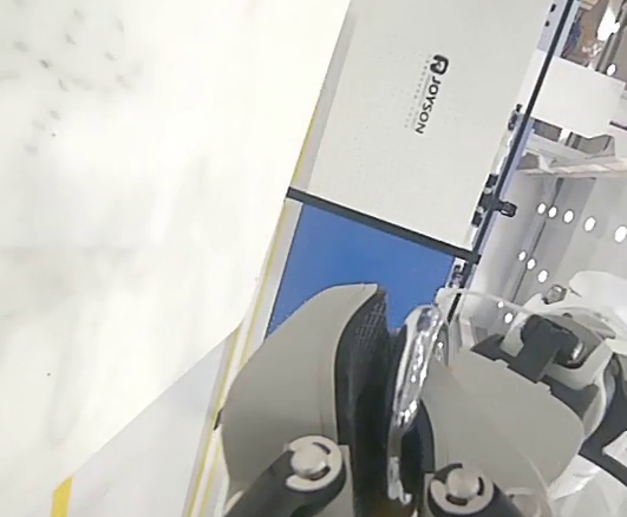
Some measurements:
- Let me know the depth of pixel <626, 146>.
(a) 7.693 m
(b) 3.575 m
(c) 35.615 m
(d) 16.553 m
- a
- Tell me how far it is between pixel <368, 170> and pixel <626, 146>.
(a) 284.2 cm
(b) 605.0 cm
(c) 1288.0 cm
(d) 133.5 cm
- b
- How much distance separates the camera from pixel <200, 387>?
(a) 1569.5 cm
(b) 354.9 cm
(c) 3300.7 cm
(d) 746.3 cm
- b
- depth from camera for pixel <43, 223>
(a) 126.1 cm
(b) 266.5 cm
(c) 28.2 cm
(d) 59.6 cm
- c
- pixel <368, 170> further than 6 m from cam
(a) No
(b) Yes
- a
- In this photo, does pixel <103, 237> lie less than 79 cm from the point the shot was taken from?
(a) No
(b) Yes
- b
